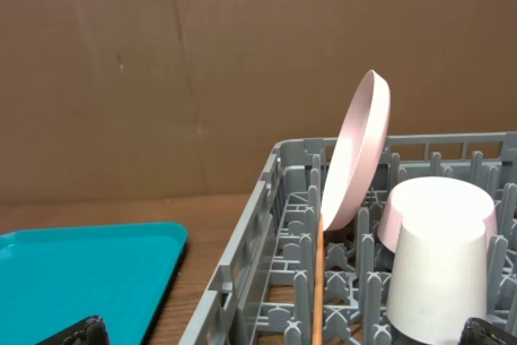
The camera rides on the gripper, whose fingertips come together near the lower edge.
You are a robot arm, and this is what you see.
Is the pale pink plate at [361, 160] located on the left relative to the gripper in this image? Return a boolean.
False
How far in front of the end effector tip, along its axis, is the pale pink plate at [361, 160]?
0.246 metres.
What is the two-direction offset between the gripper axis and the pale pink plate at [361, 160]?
0.070 metres right / 0.032 metres down.
